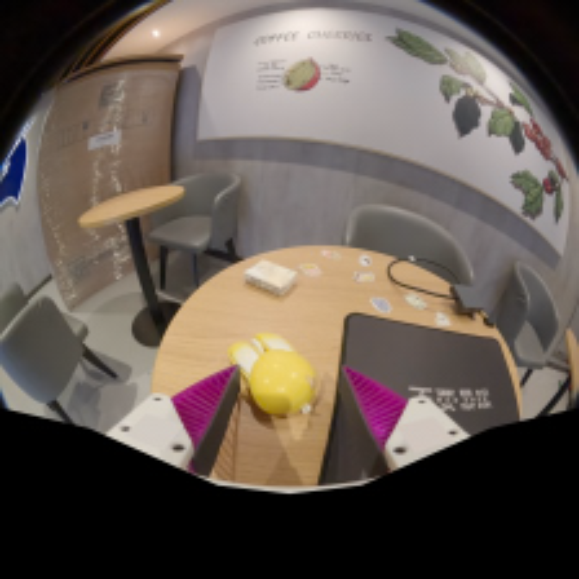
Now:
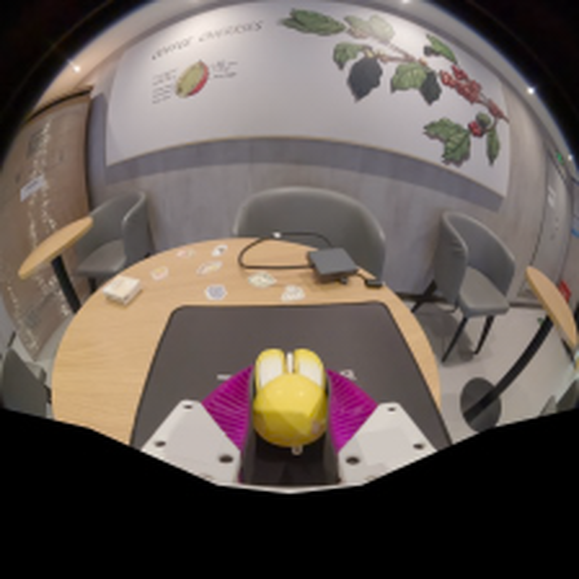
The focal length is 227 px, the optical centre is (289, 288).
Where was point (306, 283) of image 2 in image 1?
[447, 311]
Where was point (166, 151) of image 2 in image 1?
[269, 140]
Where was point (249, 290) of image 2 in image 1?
[409, 309]
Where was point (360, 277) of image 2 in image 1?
[480, 315]
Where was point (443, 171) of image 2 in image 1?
[520, 222]
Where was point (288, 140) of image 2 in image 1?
[394, 160]
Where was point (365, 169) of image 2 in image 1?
[459, 205]
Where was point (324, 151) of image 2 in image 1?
[426, 178]
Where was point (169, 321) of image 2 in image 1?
[345, 327]
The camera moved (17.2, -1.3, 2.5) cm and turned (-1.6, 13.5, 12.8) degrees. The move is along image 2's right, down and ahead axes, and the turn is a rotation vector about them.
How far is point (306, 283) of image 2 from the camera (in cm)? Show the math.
In image 1: (447, 311)
Lens distortion: too large to triangulate
Depth by eye ≈ 35.5 cm
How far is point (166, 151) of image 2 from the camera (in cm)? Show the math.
In image 1: (269, 140)
Lens distortion: too large to triangulate
Depth by eye ≈ 107.7 cm
